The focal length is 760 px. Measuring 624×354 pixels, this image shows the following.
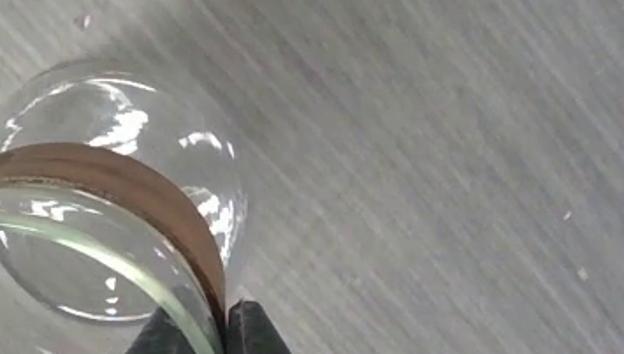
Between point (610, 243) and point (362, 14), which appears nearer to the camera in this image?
point (362, 14)

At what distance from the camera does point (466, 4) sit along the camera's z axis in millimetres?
236

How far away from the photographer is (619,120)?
251 mm

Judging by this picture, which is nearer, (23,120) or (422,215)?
(23,120)

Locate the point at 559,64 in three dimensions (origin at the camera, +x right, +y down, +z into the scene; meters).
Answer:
(0.075, -0.034, 0.244)

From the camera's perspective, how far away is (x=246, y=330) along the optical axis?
11.7cm

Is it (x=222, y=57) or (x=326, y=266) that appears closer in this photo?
(x=222, y=57)

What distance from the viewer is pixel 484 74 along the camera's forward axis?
0.795 ft

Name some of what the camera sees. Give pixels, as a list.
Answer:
- glass server (20, 317)

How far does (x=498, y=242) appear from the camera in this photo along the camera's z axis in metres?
0.26

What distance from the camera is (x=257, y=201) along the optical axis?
24.3 cm

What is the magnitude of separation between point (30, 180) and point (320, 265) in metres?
0.13

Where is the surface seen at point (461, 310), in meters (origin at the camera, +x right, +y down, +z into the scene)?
(0.050, 0.045, 0.261)

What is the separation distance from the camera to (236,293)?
24.9 cm

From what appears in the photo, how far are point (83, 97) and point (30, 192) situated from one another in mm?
108

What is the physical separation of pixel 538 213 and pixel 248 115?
3.93 inches

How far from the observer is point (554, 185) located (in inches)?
10.00

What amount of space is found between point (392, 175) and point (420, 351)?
0.06 meters
